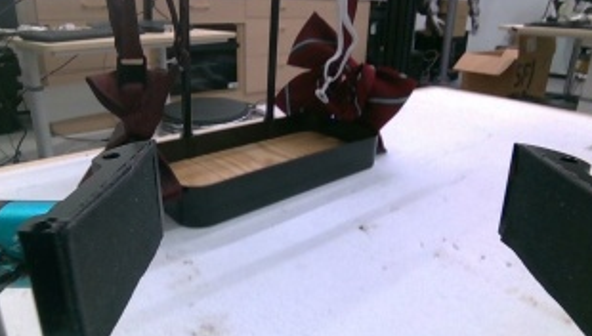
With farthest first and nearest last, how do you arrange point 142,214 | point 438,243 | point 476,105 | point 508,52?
point 508,52 → point 476,105 → point 438,243 → point 142,214

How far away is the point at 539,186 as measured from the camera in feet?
0.29

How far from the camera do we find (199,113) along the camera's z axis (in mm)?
1357

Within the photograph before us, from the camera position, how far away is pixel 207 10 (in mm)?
2630

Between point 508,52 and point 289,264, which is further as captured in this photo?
point 508,52

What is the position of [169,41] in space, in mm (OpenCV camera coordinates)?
(-471, -470, 1501)

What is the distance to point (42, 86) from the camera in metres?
1.56

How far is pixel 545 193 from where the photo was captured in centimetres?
8.7

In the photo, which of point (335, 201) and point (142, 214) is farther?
point (335, 201)

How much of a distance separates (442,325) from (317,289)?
2.46 inches

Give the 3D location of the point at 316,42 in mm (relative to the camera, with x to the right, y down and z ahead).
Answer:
(19, -120, 393)

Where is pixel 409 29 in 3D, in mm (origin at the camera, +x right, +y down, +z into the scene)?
(412, -504, 1484)

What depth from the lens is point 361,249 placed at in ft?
0.85

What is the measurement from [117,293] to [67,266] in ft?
0.06

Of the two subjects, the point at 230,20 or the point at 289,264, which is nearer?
the point at 289,264

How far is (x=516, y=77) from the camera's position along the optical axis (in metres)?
2.25

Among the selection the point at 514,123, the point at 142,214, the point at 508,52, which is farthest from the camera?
the point at 508,52

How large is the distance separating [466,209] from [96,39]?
137.4cm

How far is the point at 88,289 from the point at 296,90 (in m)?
0.37

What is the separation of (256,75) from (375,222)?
2.86 meters

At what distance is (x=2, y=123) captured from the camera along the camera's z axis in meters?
2.31

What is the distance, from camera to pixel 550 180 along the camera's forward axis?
0.279 ft

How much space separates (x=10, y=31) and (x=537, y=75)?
2.56m
